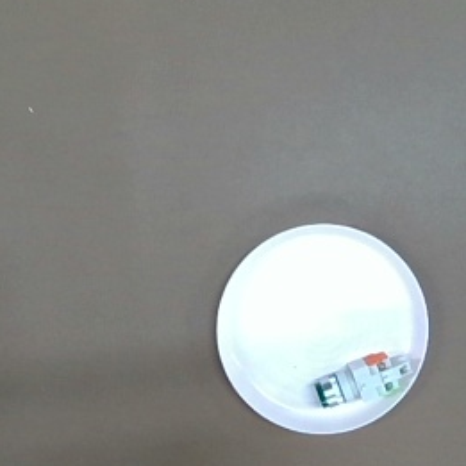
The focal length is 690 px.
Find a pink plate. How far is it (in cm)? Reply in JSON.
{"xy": [290, 299], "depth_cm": 61.5}
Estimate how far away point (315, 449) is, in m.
0.633
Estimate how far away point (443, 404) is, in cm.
62.6
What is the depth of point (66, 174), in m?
0.612
